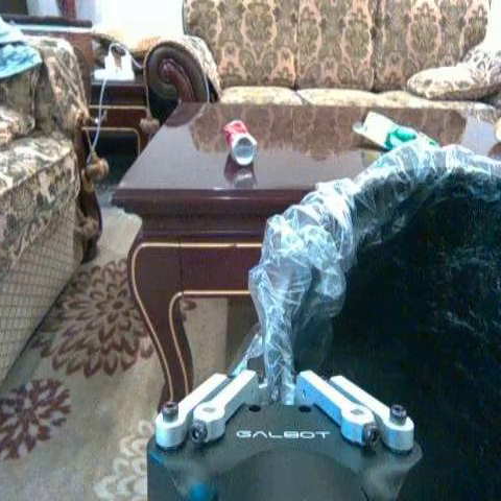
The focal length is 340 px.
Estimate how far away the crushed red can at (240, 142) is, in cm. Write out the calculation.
Physical size: about 6.3 cm
Edges: (228, 146), (255, 138)
Apparent size = sqrt((255 - 228)^2 + (146 - 138)^2) = 28 px
Distance from the camera = focal length * physical size / apparent size = 340 * 6.3 / 28 = 76.5 cm
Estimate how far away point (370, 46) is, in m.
2.296
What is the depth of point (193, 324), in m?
1.243
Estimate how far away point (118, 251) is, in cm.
159.2
